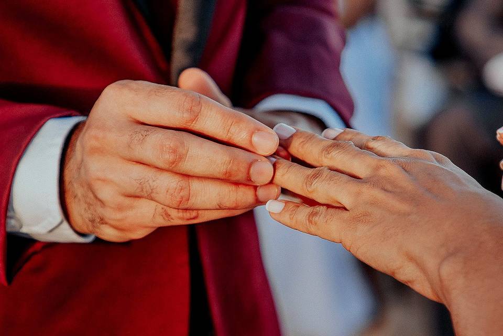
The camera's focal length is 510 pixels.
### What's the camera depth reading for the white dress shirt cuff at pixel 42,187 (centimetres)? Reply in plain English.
It's 31.5 cm away.

